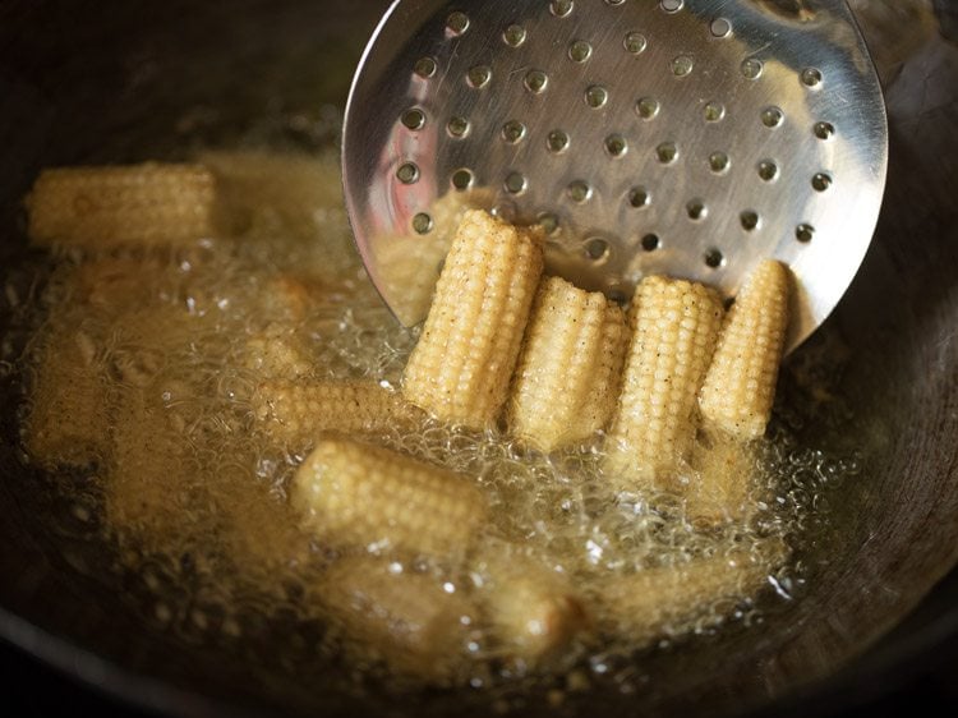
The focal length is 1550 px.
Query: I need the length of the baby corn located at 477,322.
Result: 3.9 cm
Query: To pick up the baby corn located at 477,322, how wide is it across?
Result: 1.8 cm
